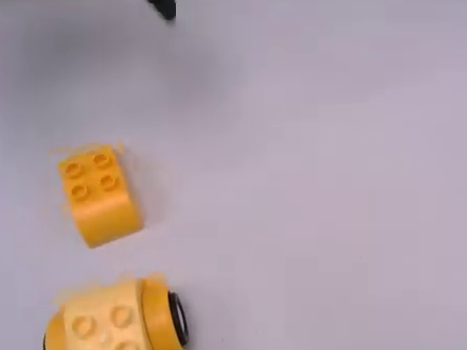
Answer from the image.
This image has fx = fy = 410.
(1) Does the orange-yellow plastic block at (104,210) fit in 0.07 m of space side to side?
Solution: yes
